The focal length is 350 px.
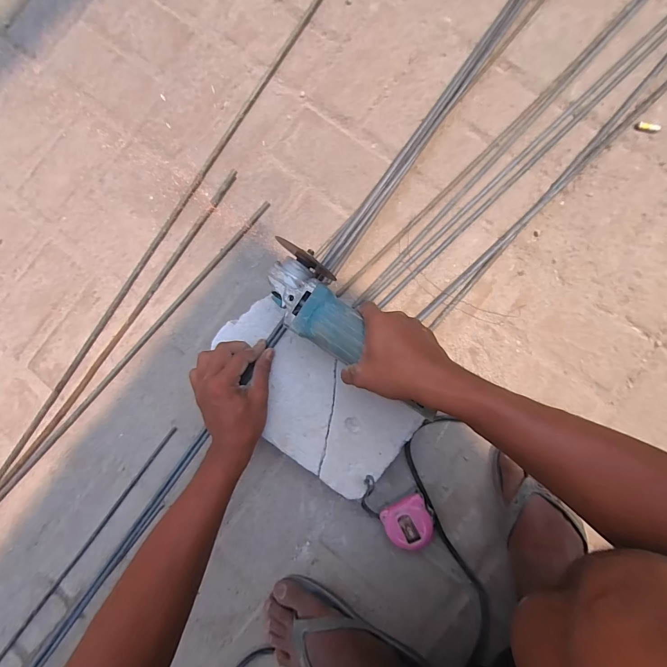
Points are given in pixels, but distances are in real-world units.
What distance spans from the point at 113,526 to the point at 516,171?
0.825 meters

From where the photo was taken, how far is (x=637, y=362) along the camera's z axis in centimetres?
48.3

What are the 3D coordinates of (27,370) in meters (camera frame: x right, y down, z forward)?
(-0.508, 0.062, 0.574)

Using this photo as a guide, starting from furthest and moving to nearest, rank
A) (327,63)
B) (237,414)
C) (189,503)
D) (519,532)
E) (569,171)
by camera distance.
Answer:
(327,63), (569,171), (519,532), (237,414), (189,503)

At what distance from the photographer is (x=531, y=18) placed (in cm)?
54.8

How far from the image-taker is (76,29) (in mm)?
613

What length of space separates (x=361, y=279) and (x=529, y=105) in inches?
14.63

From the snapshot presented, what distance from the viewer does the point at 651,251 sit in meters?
0.496

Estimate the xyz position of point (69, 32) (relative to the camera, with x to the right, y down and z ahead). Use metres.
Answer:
(-0.468, -0.535, 0.614)

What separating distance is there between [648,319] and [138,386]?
0.765 metres

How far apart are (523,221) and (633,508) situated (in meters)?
0.399

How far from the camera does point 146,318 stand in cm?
55.6

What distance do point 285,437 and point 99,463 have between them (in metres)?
0.333

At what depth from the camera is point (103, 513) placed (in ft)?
1.786

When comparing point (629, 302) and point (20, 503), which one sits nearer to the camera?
point (629, 302)

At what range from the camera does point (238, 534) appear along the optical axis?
52.9cm

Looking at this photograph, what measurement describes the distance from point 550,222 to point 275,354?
44.5 cm

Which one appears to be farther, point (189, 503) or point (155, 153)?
point (155, 153)

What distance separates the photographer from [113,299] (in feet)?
1.847

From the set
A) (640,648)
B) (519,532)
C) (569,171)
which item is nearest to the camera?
(640,648)

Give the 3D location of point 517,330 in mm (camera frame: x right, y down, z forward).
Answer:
(269, -5, 506)

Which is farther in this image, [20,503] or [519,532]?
[20,503]

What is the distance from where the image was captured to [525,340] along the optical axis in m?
0.504
